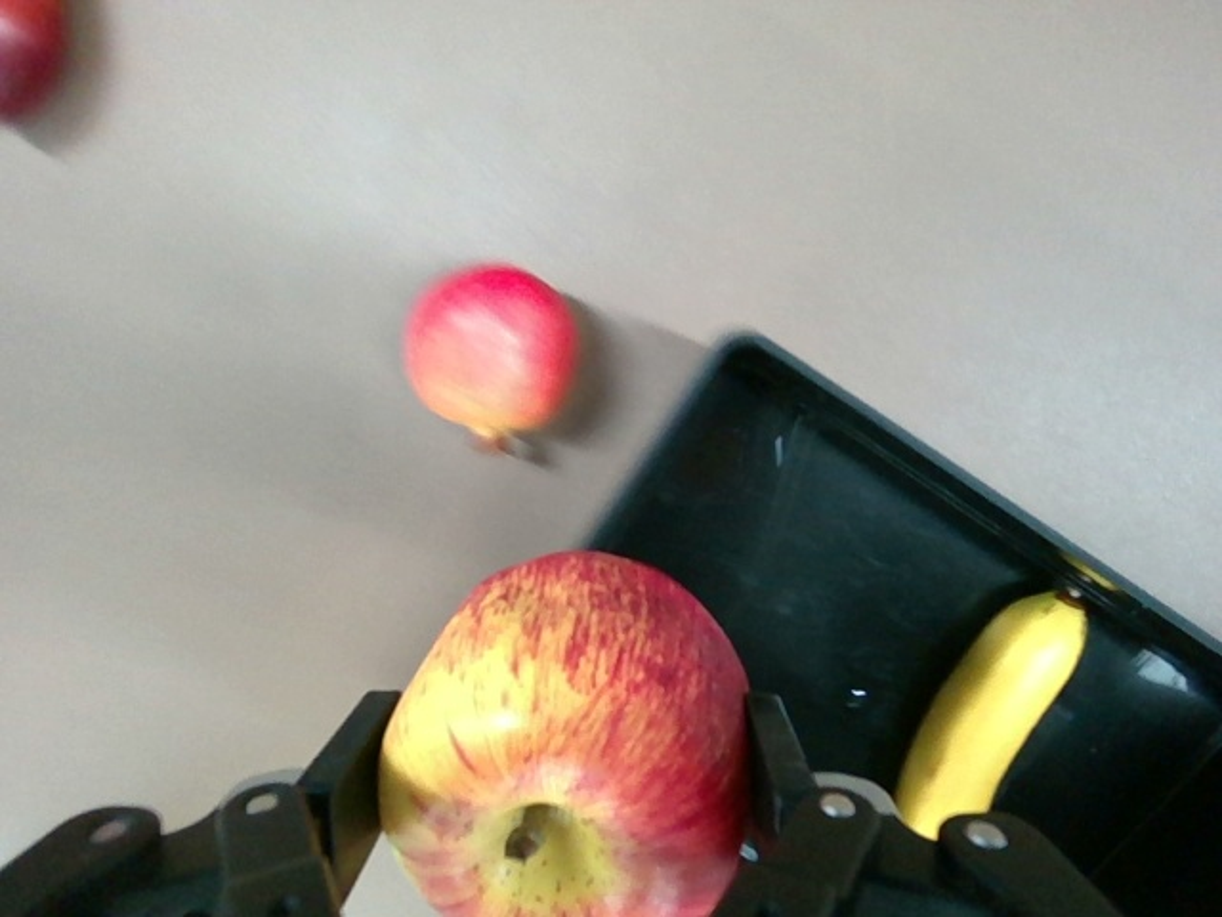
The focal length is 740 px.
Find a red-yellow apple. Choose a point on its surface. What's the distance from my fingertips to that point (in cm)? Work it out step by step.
Where the fingertips would meet: pixel (570, 746), depth ~ 16.4 cm
Red-yellow apple: pixel (564, 734), depth ~ 12.0 cm
Ahead = object depth - fingertip depth = 12.0 - 16.4 = -4.4 cm
Right of the fingertips ~ 0.2 cm
Down from the fingertips ~ -1.9 cm
Straight-line distance = sqrt(ahead**2 + right**2 + down**2) = sqrt((-4.4)**2 + 0.2**2 + (-1.9)**2) = 4.8 cm
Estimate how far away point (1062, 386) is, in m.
0.346
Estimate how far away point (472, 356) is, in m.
0.315
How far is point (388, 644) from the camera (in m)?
0.423
